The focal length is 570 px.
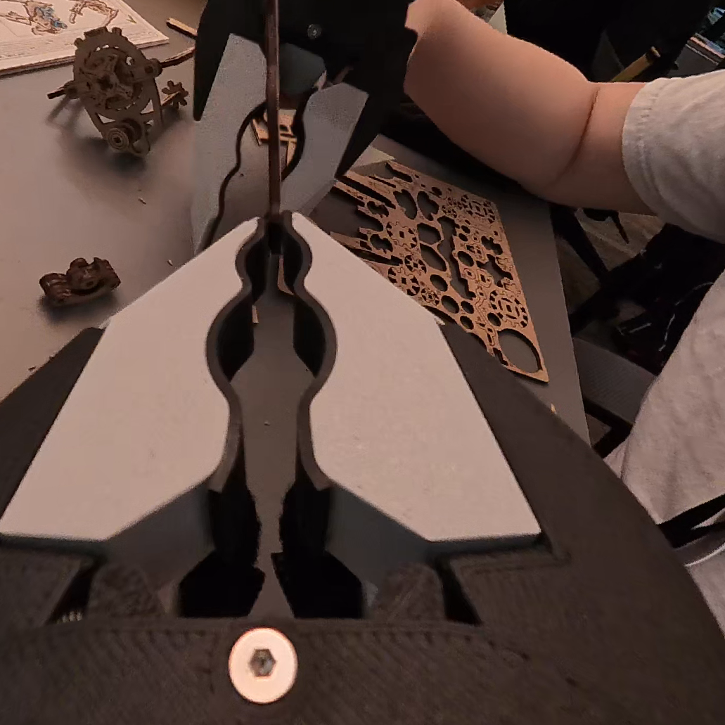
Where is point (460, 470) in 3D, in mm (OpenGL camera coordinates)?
(11, -12, -77)

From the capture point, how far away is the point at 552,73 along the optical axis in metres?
0.412

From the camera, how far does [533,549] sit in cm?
7.1

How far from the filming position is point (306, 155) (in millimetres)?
247

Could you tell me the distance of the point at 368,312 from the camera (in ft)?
0.327

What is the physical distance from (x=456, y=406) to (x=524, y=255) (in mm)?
384

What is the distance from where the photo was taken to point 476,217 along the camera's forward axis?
1.418 ft

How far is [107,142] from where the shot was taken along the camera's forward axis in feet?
0.885

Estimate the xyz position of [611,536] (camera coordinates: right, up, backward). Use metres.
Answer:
(0.027, -0.018, -0.073)

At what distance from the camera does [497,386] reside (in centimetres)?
9.0

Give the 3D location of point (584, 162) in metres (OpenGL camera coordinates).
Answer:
(0.166, 0.158, -0.444)

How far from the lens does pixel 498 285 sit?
40.2 centimetres

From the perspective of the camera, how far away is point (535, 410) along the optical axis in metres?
0.087
